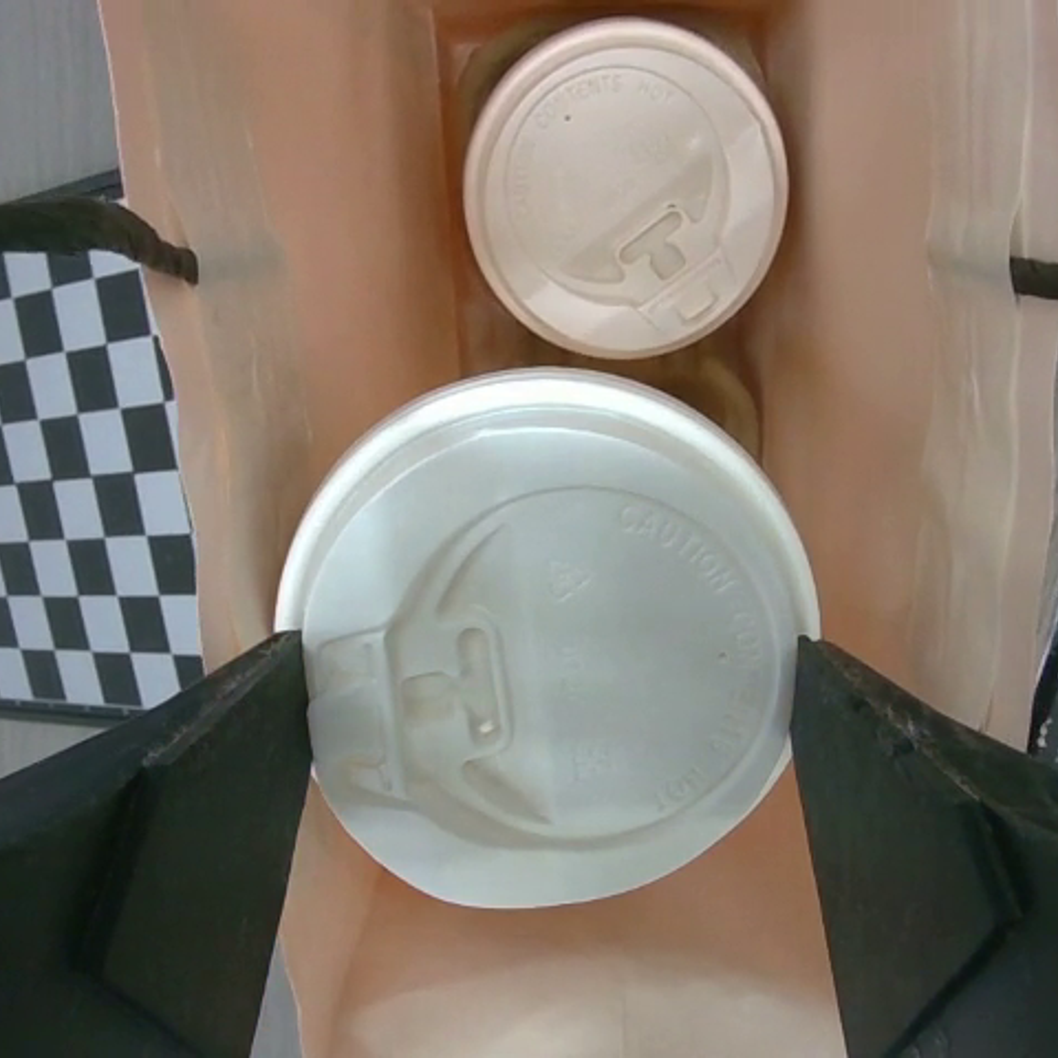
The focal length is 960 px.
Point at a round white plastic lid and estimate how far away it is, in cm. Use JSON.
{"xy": [549, 600], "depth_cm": 14.4}
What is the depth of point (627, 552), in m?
0.14
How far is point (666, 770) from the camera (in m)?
0.15
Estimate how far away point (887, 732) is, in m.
0.10
